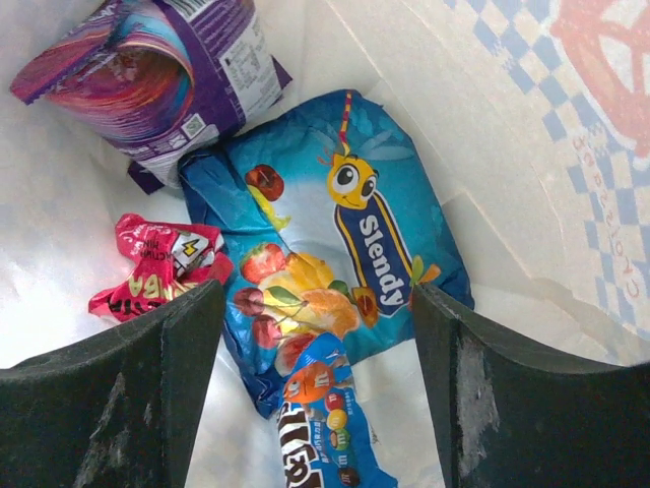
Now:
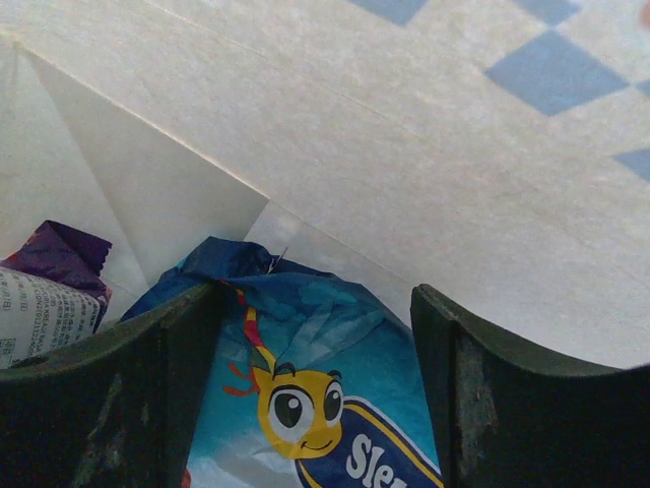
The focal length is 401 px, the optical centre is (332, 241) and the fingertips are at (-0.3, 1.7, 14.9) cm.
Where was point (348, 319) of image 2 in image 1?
[396, 146]
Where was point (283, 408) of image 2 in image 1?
[343, 174]
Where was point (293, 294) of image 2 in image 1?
[376, 117]
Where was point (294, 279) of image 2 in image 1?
[379, 112]
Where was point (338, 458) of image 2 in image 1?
[358, 215]
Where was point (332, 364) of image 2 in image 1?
[377, 165]
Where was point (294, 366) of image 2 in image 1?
[357, 156]
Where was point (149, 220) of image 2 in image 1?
[314, 68]
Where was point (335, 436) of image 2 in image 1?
[361, 205]
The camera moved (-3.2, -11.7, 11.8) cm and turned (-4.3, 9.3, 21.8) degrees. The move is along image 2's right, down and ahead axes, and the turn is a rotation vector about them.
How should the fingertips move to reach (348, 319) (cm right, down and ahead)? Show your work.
Match in image 1: (396, 146)
Lens distortion: small
Corrected for the turn = (396, 146) rotated by (4.3, -9.3, -21.8) degrees = (286, 110)
Parallax in y = 110 − 319 = -209 px
Pixels from centre = 110 − 241 = -131 px
Depth = (focal length × move down − pixels from centre × move ahead) ÷ parallax = (401 × (-11.7) − (-131) × 11.8) ÷ (-209) = (-4691.7 − (-1545.8)) ÷ (-209) = -3145.9 ÷ (-209) = 15.1 cm
Right of the camera = (x − centre x) × depth ÷ focal length = (348 − 332) × 15.1 ÷ 401 = 0.6 cm
Down from the camera = (y − centre y) × depth ÷ focal length = (319 − 241) × 15.1 ÷ 401 = 2.9 cm
Offset = (right, down, depth) − fingertips = (0.6, 2.9, 15.1) − (-0.3, 1.7, 14.9) = (0.9, 1.2, 0.2) cm
If I closed now, would that point be between the fingertips? yes
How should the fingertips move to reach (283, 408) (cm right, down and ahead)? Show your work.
Match in image 1: (343, 174)
Lens distortion: small
Corrected for the turn = (343, 174) rotated by (4.3, -9.3, -21.8) degrees = (246, 155)
Parallax in y = 155 − 408 = -253 px
Pixels from centre = 155 − 241 = -86 px
Depth = (focal length × move down − pixels from centre × move ahead) ÷ parallax = (401 × (-11.7) − (-86) × 11.8) ÷ (-253) = (-4691.7 − (-1014.8)) ÷ (-253) = -3676.9 ÷ (-253) = 14.5 cm
Right of the camera = (x − centre x) × depth ÷ focal length = (283 − 332) × 14.5 ÷ 401 = -1.8 cm
Down from the camera = (y − centre y) × depth ÷ focal length = (408 − 241) × 14.5 ÷ 401 = 6.0 cm
Offset = (right, down, depth) − fingertips = (-1.8, 6.0, 14.5) − (-0.3, 1.7, 14.9) = (-1.5, 4.3, -0.4) cm
If I closed now, would that point be between the fingertips? no
